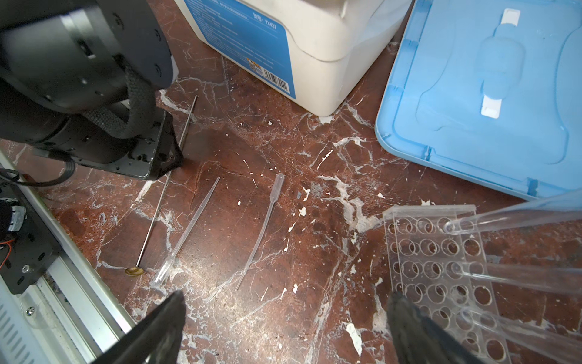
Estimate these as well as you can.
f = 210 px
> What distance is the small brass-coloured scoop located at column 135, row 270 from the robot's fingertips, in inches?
10.1in.
